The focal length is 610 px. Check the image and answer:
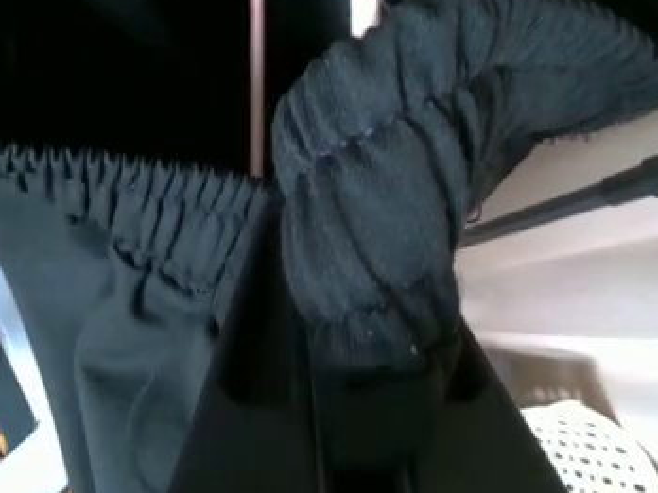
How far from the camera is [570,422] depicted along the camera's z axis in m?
1.158

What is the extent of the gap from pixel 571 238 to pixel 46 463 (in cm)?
83.5

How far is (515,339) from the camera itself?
4.089 ft

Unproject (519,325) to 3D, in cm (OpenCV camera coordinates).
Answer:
(36.3, 15.4, 120.9)

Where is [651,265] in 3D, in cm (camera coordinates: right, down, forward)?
(42.7, 2.5, 84.4)

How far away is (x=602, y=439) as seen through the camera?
1123 millimetres

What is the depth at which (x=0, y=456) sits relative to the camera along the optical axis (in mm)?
831

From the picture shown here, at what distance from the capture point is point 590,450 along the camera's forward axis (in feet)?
3.819

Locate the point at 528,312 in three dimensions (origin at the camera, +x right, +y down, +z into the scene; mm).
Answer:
(366, 123, 1162)

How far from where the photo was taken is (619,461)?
1118mm

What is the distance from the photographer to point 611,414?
1.076m

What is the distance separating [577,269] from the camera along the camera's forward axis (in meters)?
0.985

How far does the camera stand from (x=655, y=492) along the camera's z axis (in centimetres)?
105.8
